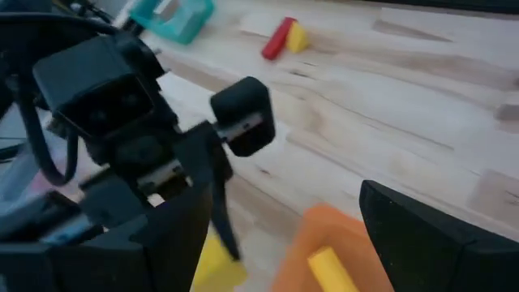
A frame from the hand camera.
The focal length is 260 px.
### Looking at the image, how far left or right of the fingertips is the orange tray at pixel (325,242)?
6.1 cm to the right

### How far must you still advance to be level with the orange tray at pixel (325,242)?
roughly 14.7 cm

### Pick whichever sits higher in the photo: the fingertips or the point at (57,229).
the fingertips

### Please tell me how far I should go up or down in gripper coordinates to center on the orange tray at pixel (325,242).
15.1 cm down

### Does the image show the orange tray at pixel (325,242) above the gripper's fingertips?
no

